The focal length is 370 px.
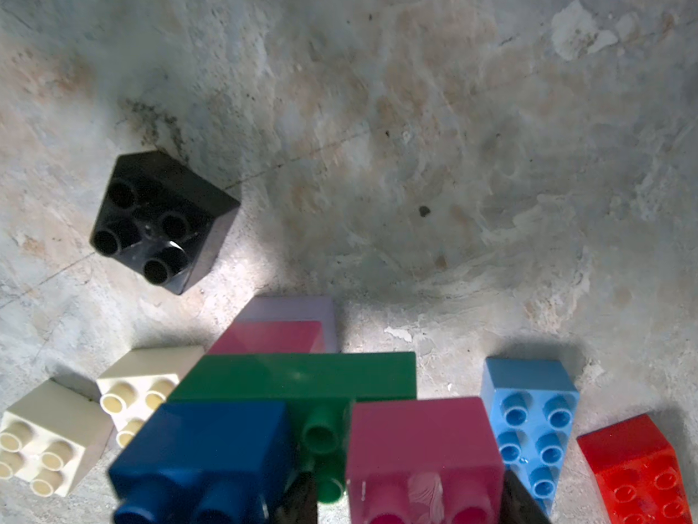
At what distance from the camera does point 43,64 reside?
0.13m

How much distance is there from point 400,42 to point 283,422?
0.11m

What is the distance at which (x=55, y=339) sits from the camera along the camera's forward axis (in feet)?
0.55

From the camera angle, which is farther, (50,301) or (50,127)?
(50,301)

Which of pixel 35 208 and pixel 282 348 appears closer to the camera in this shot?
pixel 282 348

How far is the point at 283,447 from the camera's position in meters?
0.09

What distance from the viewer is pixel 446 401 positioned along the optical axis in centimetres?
8.3

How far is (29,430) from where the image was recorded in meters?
0.16

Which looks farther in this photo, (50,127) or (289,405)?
(50,127)

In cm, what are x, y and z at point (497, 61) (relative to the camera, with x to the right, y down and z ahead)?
(4.6, -5.8, 11.3)

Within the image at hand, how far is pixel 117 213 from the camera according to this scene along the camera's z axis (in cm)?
12.6

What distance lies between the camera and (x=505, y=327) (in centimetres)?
14.0

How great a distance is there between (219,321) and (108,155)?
0.213 feet

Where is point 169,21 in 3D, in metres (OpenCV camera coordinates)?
(-0.052, -0.067, 0.123)

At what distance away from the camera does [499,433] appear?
133 mm

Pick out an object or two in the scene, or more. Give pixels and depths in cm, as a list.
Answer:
- pink square brick (424, 456): 7.1 cm
- dark blue brick (202, 451): 8.1 cm
- black brick (165, 221): 12.0 cm
- green oblong brick (300, 375): 10.0 cm

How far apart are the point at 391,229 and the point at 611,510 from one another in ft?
0.47

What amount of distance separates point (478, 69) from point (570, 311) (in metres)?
0.09
